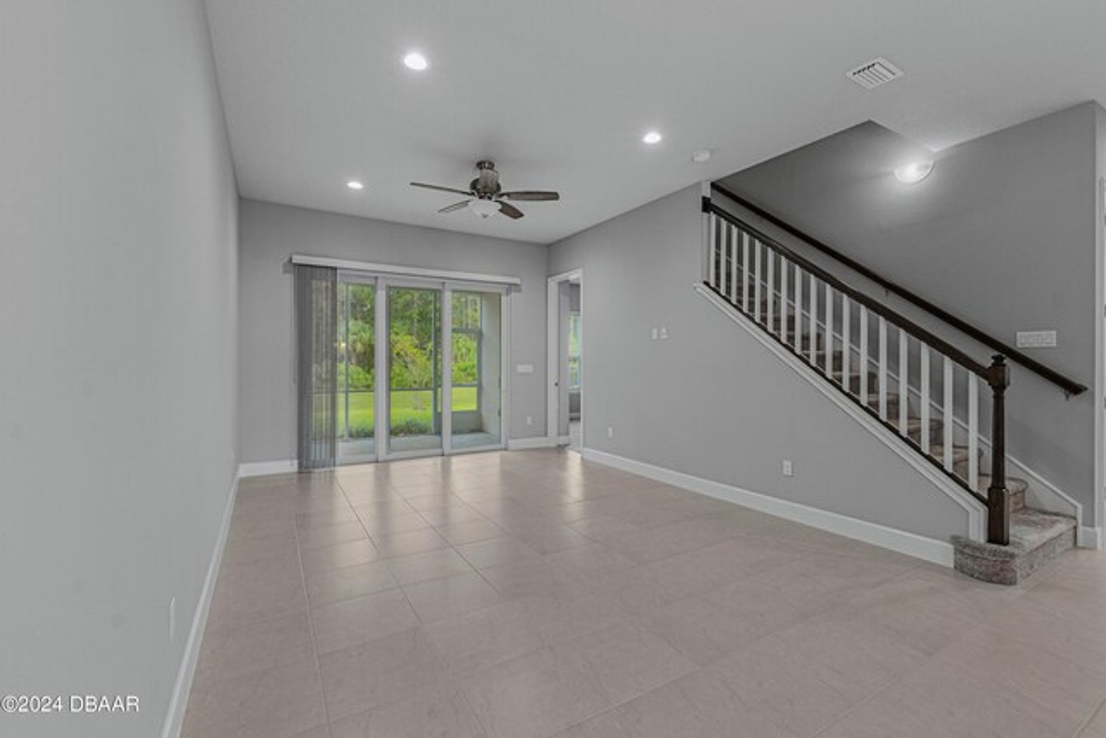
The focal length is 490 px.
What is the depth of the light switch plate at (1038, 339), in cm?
362.1
